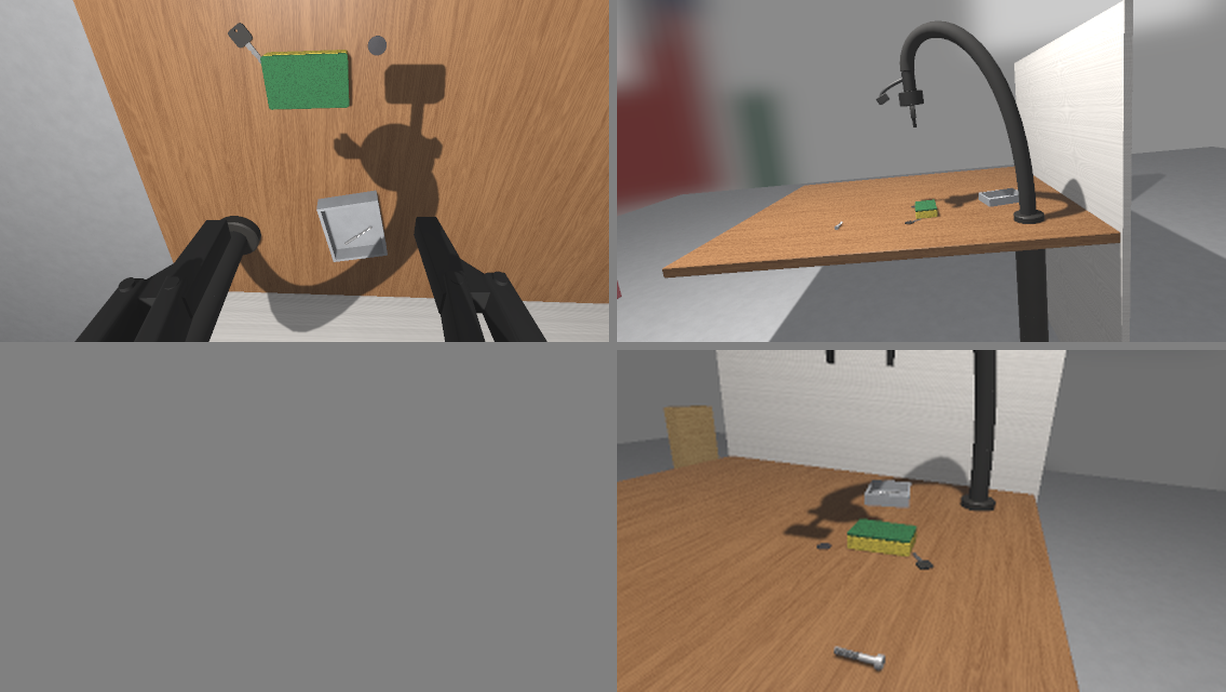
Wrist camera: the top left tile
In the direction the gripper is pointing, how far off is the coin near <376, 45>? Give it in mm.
298 millimetres
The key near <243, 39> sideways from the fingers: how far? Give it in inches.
4.8 inches to the left
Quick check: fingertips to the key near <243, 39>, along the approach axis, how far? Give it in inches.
11.8 inches
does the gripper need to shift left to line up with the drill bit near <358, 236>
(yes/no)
No
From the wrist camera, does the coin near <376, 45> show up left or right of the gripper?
Right
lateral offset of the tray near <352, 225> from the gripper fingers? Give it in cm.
2.9 centimetres to the right
